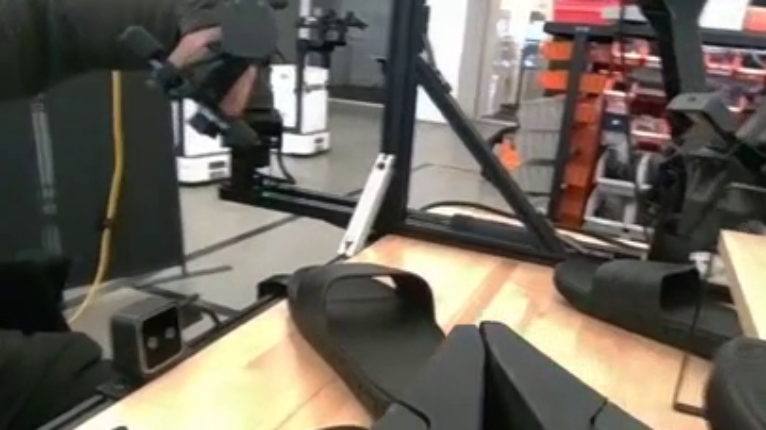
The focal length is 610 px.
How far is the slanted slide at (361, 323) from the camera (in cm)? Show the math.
Real size ≈ 10.8 cm
Edges: (323, 357), (416, 276)
Apparent size = √((416 − 323)² + (357 − 276)²) = 123 px
Depth = focal length × real size / apparent size = 610 × 10.8 / 123 = 53.6 cm
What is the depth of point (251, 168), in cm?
88.4
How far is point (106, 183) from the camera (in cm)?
214.7
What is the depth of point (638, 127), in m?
2.132
